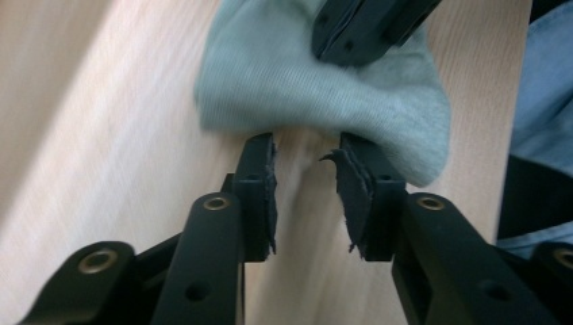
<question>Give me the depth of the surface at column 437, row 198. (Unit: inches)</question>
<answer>2.9 in</answer>
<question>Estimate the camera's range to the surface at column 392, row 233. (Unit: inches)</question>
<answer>3.0 in</answer>
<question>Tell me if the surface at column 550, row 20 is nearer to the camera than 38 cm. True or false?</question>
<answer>true</answer>
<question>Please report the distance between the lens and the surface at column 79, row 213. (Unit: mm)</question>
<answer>106 mm</answer>
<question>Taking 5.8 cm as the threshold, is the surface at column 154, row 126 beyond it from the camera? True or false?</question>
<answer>true</answer>
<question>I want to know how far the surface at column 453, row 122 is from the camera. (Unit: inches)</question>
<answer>4.8 in</answer>
